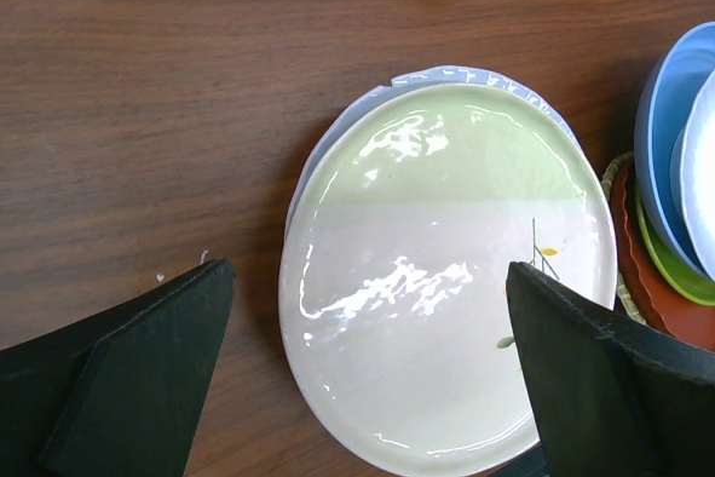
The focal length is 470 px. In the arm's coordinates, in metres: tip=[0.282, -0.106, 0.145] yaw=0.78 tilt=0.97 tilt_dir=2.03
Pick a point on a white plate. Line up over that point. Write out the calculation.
White plate: at (428, 196)
Where the gripper would land: (307, 253)
Offset right in the image ≈ 0.065 m
Offset up in the image ≈ 0.027 m
Image right, in the arm's axes = (cos(yaw), sin(yaw)) = (cos(0.78), sin(0.78)) = (0.711, 0.703)
Image up, in the arm's axes = (-sin(yaw), cos(yaw)) = (-0.703, 0.711)
Move = offset right · image right + offset up · image up = 0.065 · (0.711, 0.703) + 0.027 · (-0.703, 0.711) = (0.027, 0.065) m
Goal = tip + move = (0.282, -0.106) + (0.027, 0.065) = (0.309, -0.041) m
Length of the move = √(0.027² + 0.065²) = 0.070 m
Lined up before moving (within 0.02 m)? 0.070 ≥ 0.02, so no
